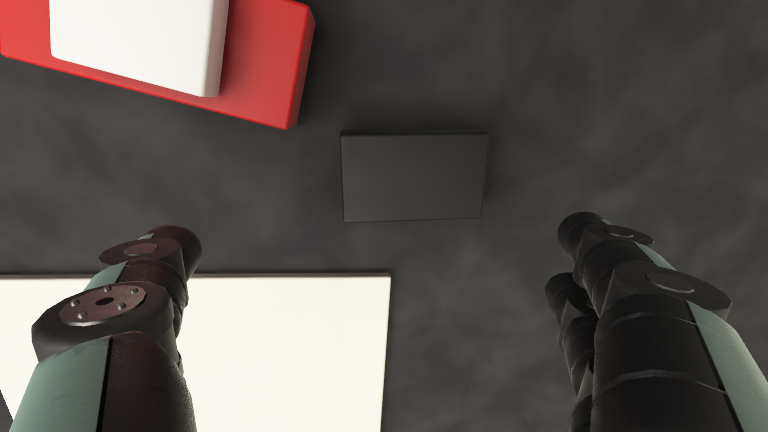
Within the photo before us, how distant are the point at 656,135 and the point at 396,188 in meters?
0.193

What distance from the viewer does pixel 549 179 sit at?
23.9cm

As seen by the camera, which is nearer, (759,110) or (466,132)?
(466,132)

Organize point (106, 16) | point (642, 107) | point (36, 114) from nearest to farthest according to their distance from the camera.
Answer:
point (106, 16) < point (36, 114) < point (642, 107)

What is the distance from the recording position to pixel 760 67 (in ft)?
0.747

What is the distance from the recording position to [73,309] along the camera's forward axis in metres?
0.079

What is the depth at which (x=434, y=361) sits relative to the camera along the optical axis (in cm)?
28.4

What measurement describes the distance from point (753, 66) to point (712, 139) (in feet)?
0.165

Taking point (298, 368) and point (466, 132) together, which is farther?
point (298, 368)

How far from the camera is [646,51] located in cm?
21.6

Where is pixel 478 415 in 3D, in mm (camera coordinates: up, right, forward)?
(-187, 89, 312)

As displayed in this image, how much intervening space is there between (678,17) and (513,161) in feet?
0.433

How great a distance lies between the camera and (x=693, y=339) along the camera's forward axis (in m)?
0.061

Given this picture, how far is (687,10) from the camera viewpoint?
0.210 metres

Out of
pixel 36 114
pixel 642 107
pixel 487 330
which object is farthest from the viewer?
pixel 487 330

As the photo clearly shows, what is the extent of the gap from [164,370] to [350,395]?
0.238 m

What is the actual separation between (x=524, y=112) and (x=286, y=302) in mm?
211

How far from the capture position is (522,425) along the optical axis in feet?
1.061

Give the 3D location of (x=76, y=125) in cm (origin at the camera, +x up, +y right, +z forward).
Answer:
(5.3, -18.0, 19.5)

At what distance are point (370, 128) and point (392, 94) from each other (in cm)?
2.5

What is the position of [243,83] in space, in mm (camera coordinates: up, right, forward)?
(66, -70, 166)

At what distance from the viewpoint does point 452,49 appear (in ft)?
0.666

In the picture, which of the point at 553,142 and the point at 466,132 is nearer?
the point at 466,132
